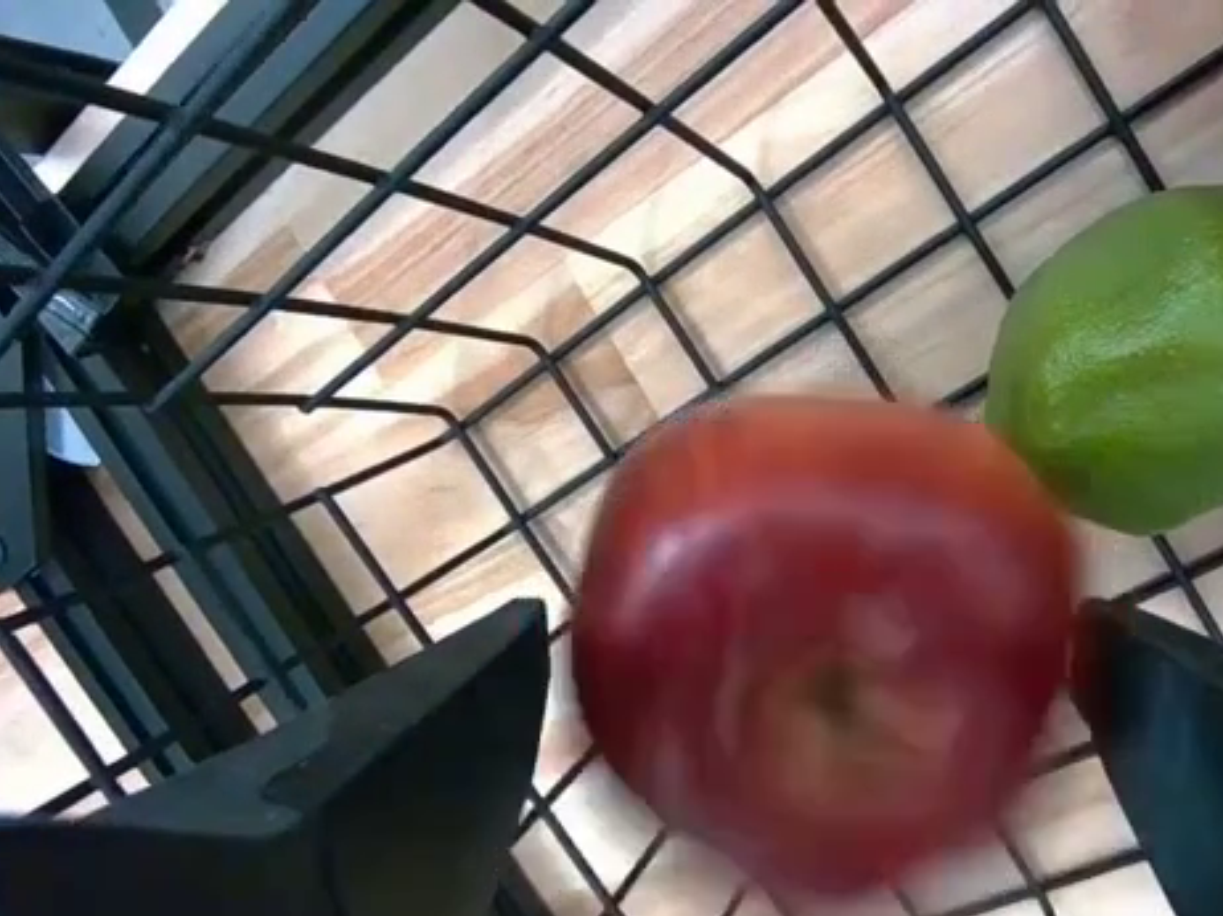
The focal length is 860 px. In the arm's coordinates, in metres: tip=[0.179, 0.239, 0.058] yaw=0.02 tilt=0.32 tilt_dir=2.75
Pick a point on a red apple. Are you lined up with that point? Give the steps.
Red apple: pixel (827, 636)
Where the gripper would land: (817, 634)
Error right in the picture: about 0.004 m
Error up in the picture: about 0.007 m
Picture right, in the arm's axes = (cos(yaw), sin(yaw)) = (cos(0.02), sin(0.02)) = (1.000, 0.020)
Picture up, in the arm's axes = (-sin(yaw), cos(yaw)) = (-0.020, 1.000)
Move = error right * picture right + error up * picture up = 0.004 * (1.000, 0.020) + 0.007 * (-0.020, 1.000) = (0.004, 0.007) m
Goal = tip + move = (0.179, 0.239) + (0.004, 0.007) = (0.183, 0.246) m
Length of the move = sqrt(0.004^2 + 0.007^2) = 0.008 m
Lined up (within 0.02 m)? 0.008 < 0.02, so yes
